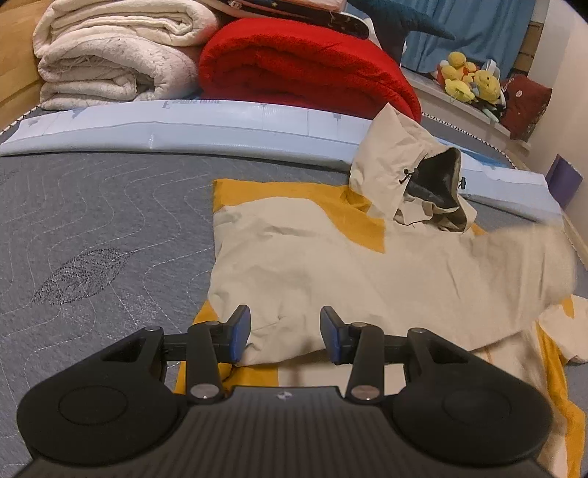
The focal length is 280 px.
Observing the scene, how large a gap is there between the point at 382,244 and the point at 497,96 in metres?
1.320

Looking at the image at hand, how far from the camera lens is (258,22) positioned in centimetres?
46.7

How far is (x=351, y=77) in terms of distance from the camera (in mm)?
500

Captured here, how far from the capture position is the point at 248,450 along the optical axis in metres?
0.042

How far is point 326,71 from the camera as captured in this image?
1.628 ft

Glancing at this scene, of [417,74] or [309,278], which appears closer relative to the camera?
[309,278]

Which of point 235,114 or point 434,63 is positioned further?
point 434,63

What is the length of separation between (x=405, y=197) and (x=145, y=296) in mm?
407

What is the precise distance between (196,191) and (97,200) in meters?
0.161

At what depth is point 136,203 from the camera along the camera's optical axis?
34.6cm

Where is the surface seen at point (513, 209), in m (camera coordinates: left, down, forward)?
(-0.658, -0.109, 0.582)

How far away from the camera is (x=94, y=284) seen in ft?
0.826

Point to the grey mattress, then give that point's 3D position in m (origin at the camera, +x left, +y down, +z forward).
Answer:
[92, 228], at (0.263, -0.025, 0.301)

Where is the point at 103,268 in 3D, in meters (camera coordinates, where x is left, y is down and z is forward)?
(0.215, 0.026, 0.268)

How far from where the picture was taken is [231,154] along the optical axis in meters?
0.462

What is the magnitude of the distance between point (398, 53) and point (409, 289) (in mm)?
738

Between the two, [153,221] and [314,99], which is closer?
[153,221]

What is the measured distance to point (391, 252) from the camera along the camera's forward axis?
341mm

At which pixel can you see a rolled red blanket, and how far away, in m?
(305, 70), 0.497 m
